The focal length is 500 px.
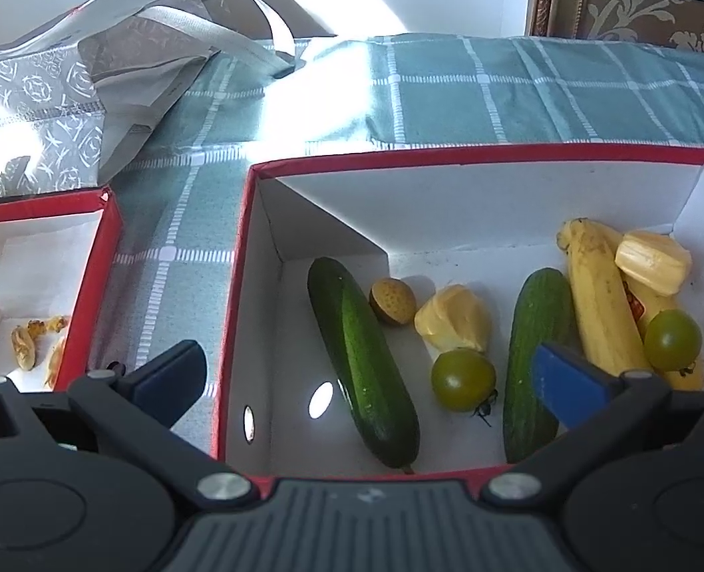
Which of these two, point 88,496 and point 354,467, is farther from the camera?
point 354,467

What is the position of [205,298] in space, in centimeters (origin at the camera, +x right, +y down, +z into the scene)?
(-10.1, 1.0, 33.6)

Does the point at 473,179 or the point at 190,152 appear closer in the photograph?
the point at 473,179

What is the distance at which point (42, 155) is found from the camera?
36.3 cm

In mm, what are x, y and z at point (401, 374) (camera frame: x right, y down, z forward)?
(29, 53, 291)

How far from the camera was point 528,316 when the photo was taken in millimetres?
273

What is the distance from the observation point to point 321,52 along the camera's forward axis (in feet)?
1.64

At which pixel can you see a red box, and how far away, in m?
[480, 158], 0.275 m

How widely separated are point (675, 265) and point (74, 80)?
0.44m

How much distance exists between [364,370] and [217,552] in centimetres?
21.3

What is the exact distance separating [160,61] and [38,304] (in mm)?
311

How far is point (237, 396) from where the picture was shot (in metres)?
0.22

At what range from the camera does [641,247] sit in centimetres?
26.0

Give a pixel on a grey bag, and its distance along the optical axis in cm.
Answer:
[73, 95], 33.5 cm

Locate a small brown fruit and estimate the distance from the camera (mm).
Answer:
(391, 301), 296 mm

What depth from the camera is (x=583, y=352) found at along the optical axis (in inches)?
10.73

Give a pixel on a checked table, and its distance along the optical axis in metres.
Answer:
(553, 95), 0.437 metres

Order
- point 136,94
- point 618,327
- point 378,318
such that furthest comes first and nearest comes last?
1. point 136,94
2. point 378,318
3. point 618,327

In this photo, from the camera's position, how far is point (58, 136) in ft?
1.18

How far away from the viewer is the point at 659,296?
0.863ft

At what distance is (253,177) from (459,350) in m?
0.15
